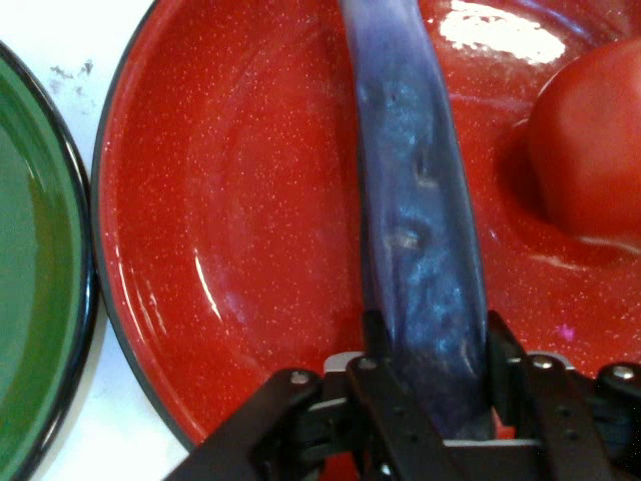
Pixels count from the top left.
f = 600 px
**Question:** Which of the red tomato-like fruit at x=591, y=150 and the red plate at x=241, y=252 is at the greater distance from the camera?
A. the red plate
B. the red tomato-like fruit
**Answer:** A

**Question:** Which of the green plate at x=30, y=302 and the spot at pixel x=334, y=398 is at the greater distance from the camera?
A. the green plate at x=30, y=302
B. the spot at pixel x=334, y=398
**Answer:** A

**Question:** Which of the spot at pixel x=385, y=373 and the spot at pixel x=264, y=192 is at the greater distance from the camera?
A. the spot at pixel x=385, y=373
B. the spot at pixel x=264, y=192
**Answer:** B

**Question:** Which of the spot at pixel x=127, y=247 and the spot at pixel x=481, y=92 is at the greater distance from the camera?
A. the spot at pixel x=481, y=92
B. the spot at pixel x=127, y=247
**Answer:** A

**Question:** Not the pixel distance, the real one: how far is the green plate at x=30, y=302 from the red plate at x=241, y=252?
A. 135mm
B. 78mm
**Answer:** B

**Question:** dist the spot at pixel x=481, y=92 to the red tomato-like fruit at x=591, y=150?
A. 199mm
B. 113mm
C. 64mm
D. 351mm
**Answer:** C

